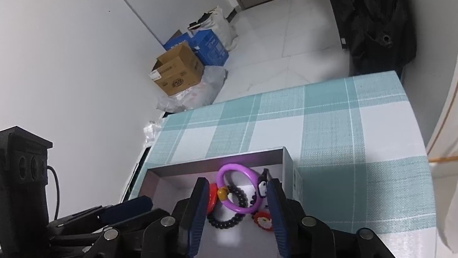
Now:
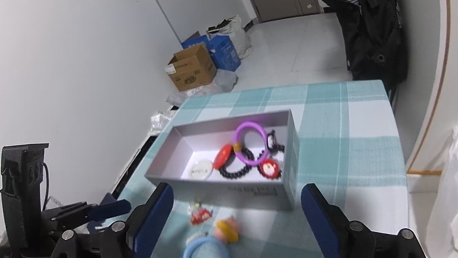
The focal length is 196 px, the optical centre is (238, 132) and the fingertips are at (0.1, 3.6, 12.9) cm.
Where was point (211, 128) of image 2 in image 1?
[190, 169]
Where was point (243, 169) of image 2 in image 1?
[235, 217]
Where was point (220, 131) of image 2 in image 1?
[201, 171]
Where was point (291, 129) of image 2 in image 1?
[288, 169]
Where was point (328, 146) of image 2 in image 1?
[339, 177]
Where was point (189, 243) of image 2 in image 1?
out of view
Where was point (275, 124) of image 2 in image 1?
[267, 163]
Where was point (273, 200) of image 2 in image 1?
out of view
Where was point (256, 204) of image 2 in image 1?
out of view
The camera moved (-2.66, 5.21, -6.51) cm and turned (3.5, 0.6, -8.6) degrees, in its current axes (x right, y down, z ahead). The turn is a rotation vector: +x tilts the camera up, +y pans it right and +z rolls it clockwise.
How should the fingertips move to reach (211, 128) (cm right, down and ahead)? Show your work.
Same point in image 1: (190, 169)
Lens distortion: small
Without the rotation = (190, 169) rotated by (-3.5, -0.6, 8.6) degrees = (181, 174)
Shift in y = 174 - 128 = 46 px
Pixels from centre = 174 - 132 = 42 px
Depth = (focal length * move down - pixels from centre * move ahead) / shift = (196 * 5.21 - 42 * (-6.51)) / 46 = (1021.16 - (-273.42)) / 46 = 1294.58 / 46 = 28.1 cm
Right of the camera = (x - centre x) * depth / focal length = (211 - 238) * 28.1 / 196 = -3.9 cm
Down from the camera = (y - centre y) * depth / focal length = (128 - 132) * 28.1 / 196 = -0.6 cm
Offset = (right, down, depth) - fingertips = (-3.9, -0.6, 28.1) - (0.1, 3.6, 12.9) = (-4.0, -4.2, 15.2) cm
Between the fingers? no
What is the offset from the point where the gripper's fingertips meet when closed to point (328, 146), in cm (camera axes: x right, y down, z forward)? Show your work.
Same point in image 1: (339, 177)
Lens distortion: too large to triangulate
Estimated depth ~ 23.5 cm
Right of the camera ~ 11.7 cm
Down from the camera ~ 1.8 cm
Offset = (right, down, depth) - fingertips = (11.7, 1.8, 23.5) - (0.1, 3.6, 12.9) = (11.6, -1.8, 10.6) cm
Between the fingers? no
